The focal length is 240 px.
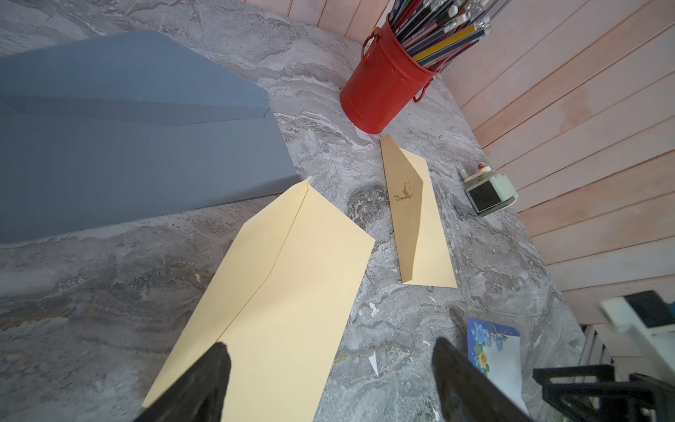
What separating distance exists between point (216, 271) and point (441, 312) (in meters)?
0.275

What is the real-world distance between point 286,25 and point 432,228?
0.376 meters

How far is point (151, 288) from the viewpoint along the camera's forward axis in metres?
0.171

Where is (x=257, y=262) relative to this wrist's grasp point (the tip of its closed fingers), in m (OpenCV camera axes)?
(-0.068, -0.010, 0.120)

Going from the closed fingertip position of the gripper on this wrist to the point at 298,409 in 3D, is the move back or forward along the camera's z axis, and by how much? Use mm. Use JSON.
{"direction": "forward", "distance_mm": 94}

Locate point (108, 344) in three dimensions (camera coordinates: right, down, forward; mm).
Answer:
(-143, 77, 151)

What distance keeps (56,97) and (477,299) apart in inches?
20.25

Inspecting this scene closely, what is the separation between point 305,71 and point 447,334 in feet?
1.290

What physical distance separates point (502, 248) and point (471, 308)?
7.18 inches

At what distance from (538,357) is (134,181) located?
58.4 centimetres

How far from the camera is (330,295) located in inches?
9.42

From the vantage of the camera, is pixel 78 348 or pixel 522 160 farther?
pixel 522 160

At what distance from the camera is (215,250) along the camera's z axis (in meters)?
0.202

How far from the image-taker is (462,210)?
43.4cm

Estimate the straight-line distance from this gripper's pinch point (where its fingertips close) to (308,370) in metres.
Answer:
0.133

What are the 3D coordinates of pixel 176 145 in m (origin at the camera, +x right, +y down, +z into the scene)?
(-0.143, -0.061, 0.218)

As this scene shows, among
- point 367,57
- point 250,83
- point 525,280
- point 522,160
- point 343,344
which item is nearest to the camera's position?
point 343,344

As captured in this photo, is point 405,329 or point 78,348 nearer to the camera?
point 78,348

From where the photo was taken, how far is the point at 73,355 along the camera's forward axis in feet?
0.465

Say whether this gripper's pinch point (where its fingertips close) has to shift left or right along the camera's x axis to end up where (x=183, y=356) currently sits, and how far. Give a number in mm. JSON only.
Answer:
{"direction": "left", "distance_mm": 103}

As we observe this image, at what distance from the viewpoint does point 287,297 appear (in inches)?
8.58

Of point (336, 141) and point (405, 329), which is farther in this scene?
point (336, 141)

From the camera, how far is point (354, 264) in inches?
10.57

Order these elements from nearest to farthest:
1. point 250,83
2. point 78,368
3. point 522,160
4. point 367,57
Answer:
point 78,368
point 250,83
point 367,57
point 522,160

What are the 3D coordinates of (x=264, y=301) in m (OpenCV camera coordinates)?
(-0.058, 0.070, 0.206)

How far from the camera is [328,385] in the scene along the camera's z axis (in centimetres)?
20.8

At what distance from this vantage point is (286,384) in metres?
0.192
